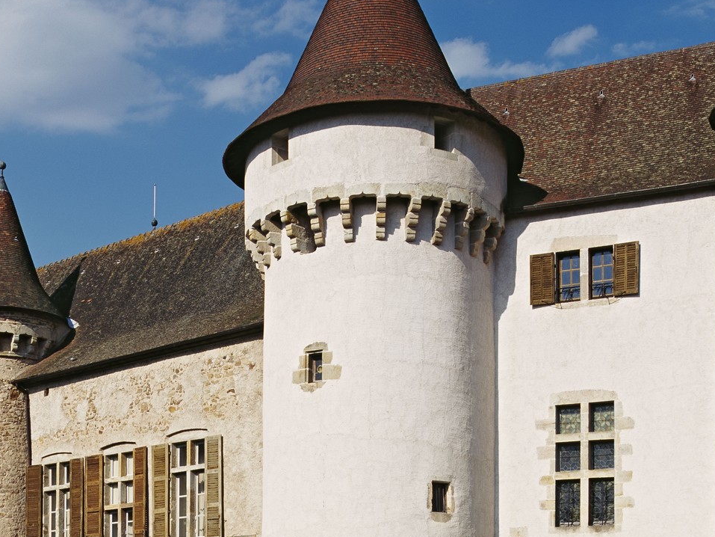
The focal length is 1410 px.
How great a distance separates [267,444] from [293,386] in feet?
3.78

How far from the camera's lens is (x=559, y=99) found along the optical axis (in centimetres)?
2655

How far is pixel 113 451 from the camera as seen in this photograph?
92.2 feet

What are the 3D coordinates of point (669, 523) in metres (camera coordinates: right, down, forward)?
(4.69, 3.86, 21.91)

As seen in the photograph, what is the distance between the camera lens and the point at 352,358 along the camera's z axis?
2235 cm

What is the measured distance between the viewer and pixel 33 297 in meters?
30.7

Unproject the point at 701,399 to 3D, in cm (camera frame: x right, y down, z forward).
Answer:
(519, 199, 2211)

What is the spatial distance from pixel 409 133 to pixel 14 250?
12120 millimetres

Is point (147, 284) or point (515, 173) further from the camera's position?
point (147, 284)

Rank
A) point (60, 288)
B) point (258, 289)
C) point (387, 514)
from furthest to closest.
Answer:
point (60, 288) > point (258, 289) > point (387, 514)

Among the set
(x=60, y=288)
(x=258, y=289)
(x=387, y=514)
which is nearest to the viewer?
(x=387, y=514)

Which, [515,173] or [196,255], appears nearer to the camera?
[515,173]

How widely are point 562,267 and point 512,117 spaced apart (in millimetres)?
4149

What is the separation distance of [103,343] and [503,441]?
384 inches

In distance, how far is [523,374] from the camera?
2348 cm

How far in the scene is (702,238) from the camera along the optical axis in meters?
22.6

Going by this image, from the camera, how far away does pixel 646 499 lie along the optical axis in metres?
22.2

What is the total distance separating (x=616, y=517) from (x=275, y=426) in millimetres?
5518

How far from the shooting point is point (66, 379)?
29.3 m

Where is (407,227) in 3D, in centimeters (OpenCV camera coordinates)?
(78, -64, 2262)

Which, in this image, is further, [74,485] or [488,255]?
[74,485]

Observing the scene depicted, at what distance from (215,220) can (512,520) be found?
36.4 feet

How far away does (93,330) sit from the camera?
30506mm
